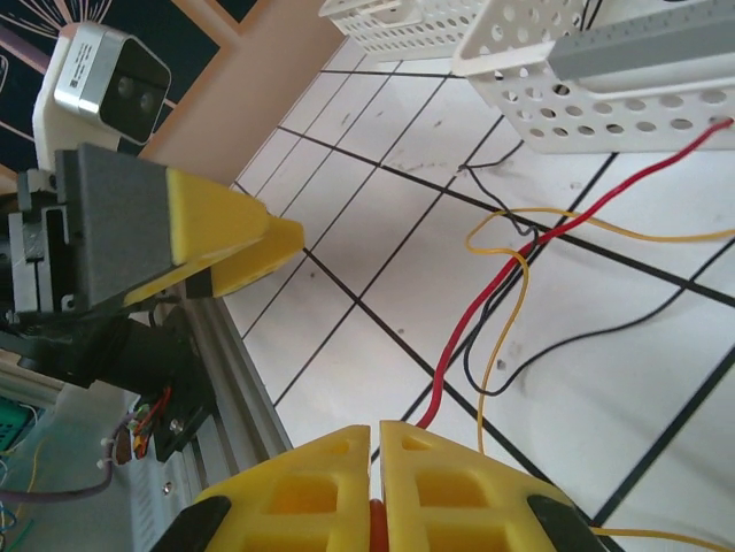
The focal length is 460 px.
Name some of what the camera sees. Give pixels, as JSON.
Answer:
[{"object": "red cable", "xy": [455, 338]}]

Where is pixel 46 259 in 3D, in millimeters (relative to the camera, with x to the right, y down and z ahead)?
(-119, -8, 166)

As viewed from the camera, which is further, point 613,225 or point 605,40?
point 613,225

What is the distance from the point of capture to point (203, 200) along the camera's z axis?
0.164 meters

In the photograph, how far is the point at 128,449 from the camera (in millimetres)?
446

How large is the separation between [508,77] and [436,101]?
182 millimetres

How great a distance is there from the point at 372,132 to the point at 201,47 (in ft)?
1.186

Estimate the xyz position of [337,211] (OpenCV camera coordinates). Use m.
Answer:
(-0.027, -0.063, 0.412)

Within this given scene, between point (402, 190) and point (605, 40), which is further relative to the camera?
point (402, 190)

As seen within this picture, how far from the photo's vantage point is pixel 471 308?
24.9cm

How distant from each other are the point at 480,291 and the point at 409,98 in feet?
0.818

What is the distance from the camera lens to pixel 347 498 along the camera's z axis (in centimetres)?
6.3

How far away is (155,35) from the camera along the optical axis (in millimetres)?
607

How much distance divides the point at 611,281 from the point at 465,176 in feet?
0.449

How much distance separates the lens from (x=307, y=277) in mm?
389

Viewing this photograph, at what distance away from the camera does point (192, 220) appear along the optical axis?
0.529ft

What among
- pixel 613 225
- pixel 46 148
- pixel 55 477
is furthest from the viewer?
pixel 55 477

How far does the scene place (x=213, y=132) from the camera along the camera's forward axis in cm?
68.4
